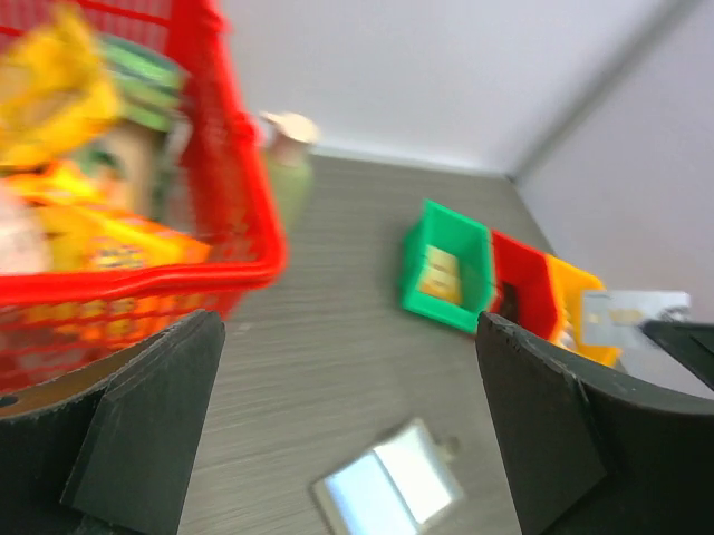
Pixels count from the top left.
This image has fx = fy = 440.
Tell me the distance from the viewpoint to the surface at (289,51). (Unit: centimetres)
From the lens, the surface at (289,51) is about 64.0 cm away.
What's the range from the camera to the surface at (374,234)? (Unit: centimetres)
From the viewpoint of this photo, the surface at (374,234) is 71.5 cm away.
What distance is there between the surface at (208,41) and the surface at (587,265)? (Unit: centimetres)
The surface at (208,41) and the surface at (587,265) sit about 80.4 cm from each other.
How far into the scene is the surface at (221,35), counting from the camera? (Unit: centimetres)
In this image, the depth of the surface at (221,35) is roughly 43.1 cm.
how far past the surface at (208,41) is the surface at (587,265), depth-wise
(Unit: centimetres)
The distance from the camera to the surface at (587,265) minus the distance to the surface at (208,41) comes out to 46.1 cm.
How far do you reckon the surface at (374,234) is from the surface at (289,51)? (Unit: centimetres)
The estimated distance from the surface at (289,51) to the surface at (374,234) is 30.2 cm.
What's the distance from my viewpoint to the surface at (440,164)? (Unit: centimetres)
Seen from the camera, the surface at (440,164) lies at a depth of 92.9 cm.
